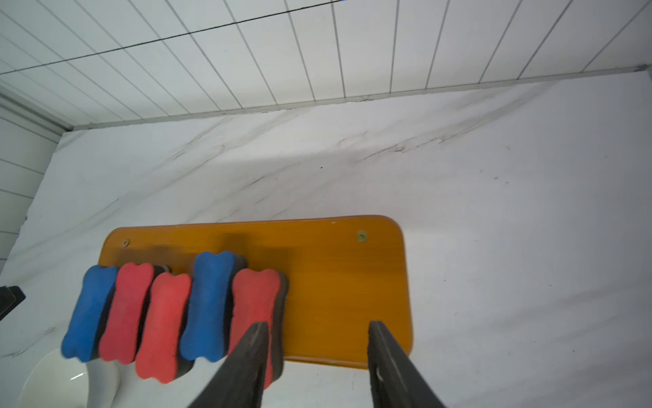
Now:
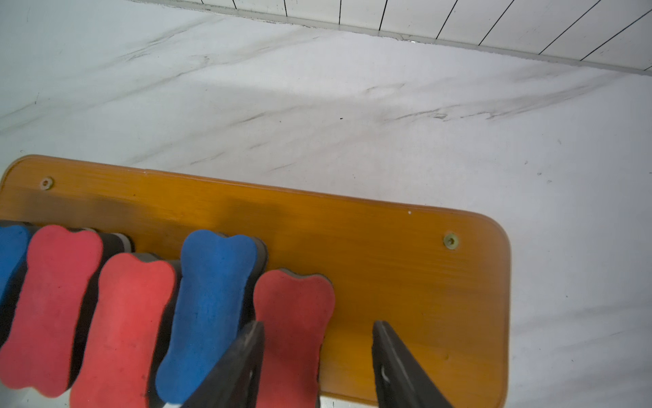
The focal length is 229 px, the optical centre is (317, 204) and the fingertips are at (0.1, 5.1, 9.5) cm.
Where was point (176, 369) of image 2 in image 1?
[191, 336]
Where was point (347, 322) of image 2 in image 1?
[299, 302]
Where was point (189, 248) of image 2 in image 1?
[197, 263]
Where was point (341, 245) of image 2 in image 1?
[291, 251]
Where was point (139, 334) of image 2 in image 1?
[171, 318]
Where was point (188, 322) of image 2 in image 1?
[198, 307]
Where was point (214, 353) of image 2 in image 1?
[212, 324]
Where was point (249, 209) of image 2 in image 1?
[235, 238]
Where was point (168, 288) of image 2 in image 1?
[187, 289]
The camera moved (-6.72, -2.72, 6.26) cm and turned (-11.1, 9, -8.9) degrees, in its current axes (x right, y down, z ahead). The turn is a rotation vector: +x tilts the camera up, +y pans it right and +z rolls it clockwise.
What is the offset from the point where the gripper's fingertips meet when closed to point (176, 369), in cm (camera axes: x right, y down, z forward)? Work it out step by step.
In image 1: (191, 336)
Lens distortion: small
Corrected for the turn = (191, 336) rotated by (11.1, -9, 8.9) degrees = (136, 269)
Parallax in y = 269 − 369 = -100 px
Pixels from centre = 269 − 204 = 65 px
Depth = (focal length × move down − pixels from centre × move ahead) / parallax = (229 × (-2.72) − 65 × 6.26) / (-100) = (-622.88 − 406.9) / (-100) = -1029.78 / (-100) = 10.3 cm
Right of the camera ≈ -6.4 cm
Down from the camera ≈ 6.9 cm
From the fingertips = (right, down, depth) − fingertips = (-6.4, 6.9, 10.3) − (0.1, 5.1, 9.5) = (-6.5, 1.8, 0.8) cm
Would closing now pinch that exact spot? no
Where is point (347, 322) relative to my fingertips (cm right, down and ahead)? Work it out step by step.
In image 1: (299, 302)
Lens distortion: small
Corrected for the turn = (299, 302) rotated by (11.1, -9, 8.9) degrees = (253, 249)
Parallax in x = 253 − 347 = -94 px
Pixels from centre = 253 − 317 = -64 px
Depth = (focal length × move right − pixels from centre × move ahead) / parallax = (229 × (-6.72) − (-64) × 6.26) / (-94) = (-1538.88 − (-400.64)) / (-94) = -1138.24 / (-94) = 12.1 cm
Right of the camera ≈ 1.6 cm
Down from the camera ≈ 5.8 cm
From the fingertips = (right, down, depth) − fingertips = (1.6, 5.8, 12.1) − (0.1, 5.1, 9.5) = (1.5, 0.7, 2.6) cm
Would closing now pinch that exact spot? no
